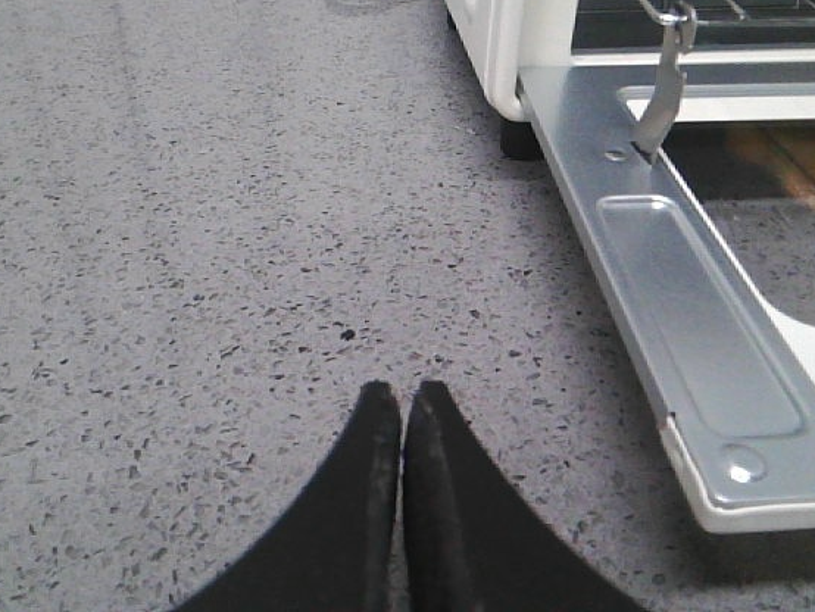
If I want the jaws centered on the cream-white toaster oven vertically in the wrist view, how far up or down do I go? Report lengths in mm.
50 mm up in the tool frame.
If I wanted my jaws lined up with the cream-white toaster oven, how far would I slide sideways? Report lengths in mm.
It's 70 mm to the right.
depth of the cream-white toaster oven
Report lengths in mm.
The depth is 183 mm.
